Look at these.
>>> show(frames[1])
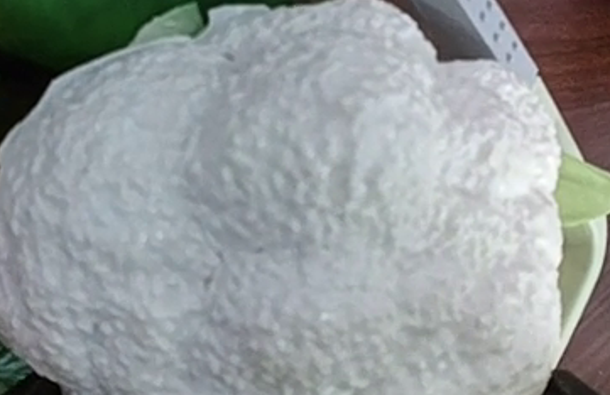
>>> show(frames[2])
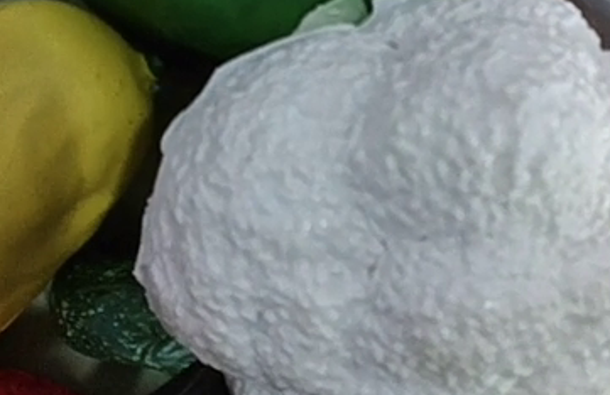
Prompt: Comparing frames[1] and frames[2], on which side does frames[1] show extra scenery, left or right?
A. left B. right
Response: B. right

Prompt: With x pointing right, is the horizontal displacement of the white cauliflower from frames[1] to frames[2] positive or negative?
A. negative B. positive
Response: B. positive

